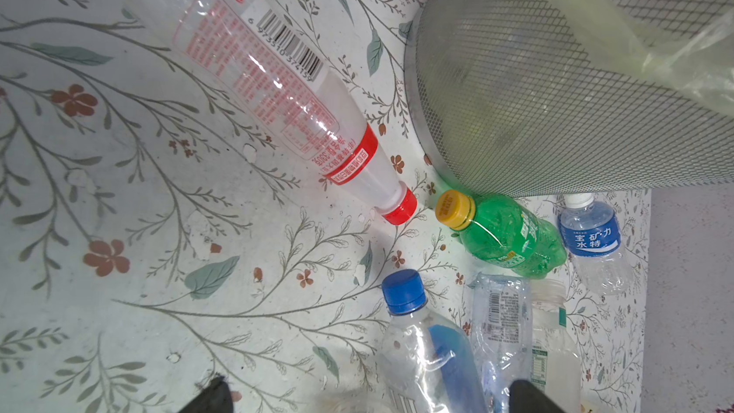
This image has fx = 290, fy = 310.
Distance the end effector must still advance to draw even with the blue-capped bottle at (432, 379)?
Roughly 7.3 cm
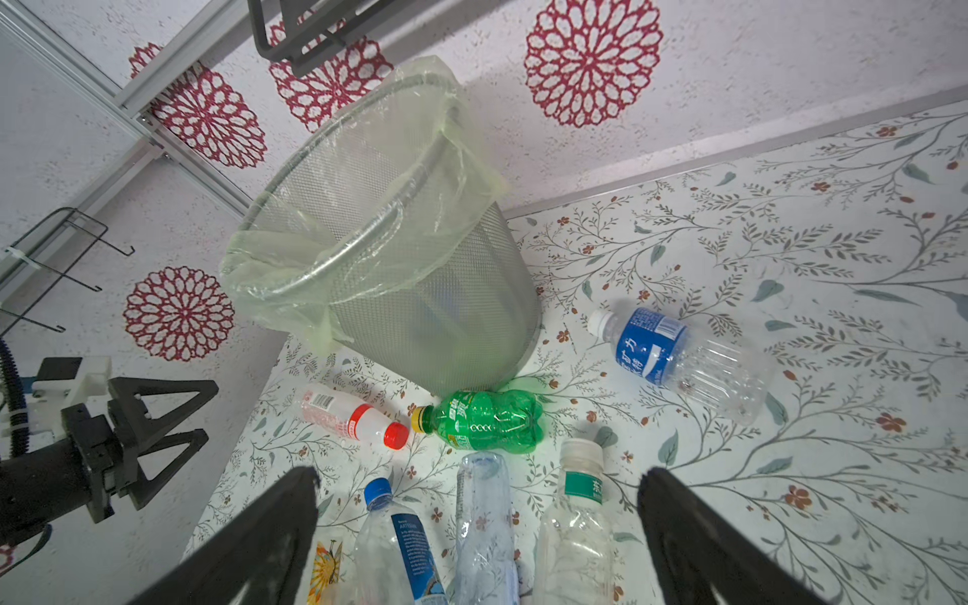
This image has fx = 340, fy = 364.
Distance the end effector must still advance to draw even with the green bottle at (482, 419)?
Roughly 21.4 cm
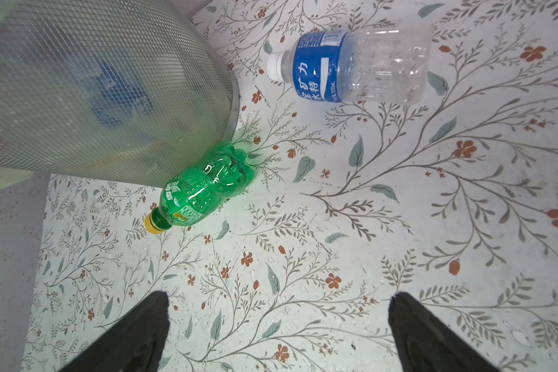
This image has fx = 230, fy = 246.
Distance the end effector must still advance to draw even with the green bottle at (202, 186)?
Roughly 16.8 cm
